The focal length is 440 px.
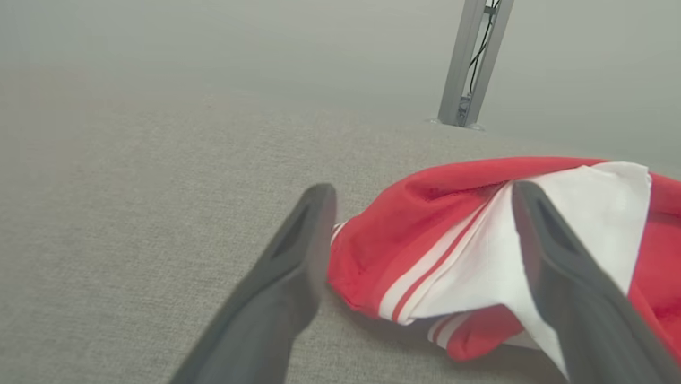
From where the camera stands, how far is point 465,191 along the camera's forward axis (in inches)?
9.33

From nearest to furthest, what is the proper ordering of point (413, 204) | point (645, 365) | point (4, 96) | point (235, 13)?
point (645, 365) < point (413, 204) < point (4, 96) < point (235, 13)

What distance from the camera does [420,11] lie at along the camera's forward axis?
631 mm

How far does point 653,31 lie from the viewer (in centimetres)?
58.2

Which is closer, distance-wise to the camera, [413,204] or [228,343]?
[228,343]

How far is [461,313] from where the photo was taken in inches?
8.15

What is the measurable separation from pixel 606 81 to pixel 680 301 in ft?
1.77

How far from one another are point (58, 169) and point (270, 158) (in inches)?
5.11

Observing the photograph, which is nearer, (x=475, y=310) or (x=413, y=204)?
(x=475, y=310)

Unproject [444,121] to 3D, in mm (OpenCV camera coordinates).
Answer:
(174, -116, 734)

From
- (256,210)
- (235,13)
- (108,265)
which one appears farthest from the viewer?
(235,13)

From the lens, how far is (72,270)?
25.2cm

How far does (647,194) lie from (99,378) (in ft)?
0.85

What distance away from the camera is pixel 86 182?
308mm

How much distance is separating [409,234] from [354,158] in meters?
0.14

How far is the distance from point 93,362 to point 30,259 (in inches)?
3.04

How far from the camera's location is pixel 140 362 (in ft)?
0.70

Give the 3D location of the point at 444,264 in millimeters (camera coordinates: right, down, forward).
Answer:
(49, 35, 213)

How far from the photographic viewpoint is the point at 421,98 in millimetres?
716

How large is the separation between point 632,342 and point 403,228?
16.6 centimetres

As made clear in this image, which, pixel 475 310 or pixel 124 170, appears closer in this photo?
pixel 475 310

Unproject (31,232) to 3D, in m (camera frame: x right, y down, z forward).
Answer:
(-0.163, 0.021, 0.271)

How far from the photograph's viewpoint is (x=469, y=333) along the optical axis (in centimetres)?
20.1
